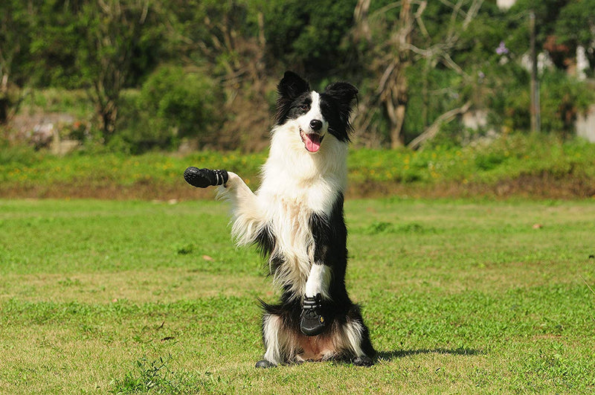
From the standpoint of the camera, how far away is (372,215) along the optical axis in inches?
652

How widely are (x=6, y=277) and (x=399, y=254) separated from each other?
17.2ft

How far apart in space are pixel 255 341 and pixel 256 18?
23.3 metres

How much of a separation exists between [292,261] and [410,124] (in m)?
26.7

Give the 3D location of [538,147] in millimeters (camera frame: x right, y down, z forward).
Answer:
(6077, -1255, 19859)

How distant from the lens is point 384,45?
2791 cm

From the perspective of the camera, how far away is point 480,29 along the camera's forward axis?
27.4 m

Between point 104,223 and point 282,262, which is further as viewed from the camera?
point 104,223

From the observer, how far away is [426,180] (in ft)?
65.7

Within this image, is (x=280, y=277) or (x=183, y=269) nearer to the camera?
(x=280, y=277)

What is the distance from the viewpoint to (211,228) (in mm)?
14242

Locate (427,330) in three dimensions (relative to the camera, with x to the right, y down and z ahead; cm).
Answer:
(107, 110, 653)

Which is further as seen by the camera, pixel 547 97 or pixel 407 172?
pixel 547 97

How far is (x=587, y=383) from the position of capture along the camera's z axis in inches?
184

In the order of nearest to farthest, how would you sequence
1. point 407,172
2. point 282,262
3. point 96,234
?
point 282,262 → point 96,234 → point 407,172

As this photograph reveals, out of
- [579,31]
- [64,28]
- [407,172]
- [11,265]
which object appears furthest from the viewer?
[579,31]

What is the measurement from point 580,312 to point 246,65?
75.0 feet

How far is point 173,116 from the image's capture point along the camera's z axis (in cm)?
2742

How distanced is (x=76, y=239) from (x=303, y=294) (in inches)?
322

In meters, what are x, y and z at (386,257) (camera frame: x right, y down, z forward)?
(1.23, 0.83, 10.88)

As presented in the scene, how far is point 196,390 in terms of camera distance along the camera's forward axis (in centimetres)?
459

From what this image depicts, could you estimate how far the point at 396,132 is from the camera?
28719 mm

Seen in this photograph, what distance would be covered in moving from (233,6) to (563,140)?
12395mm
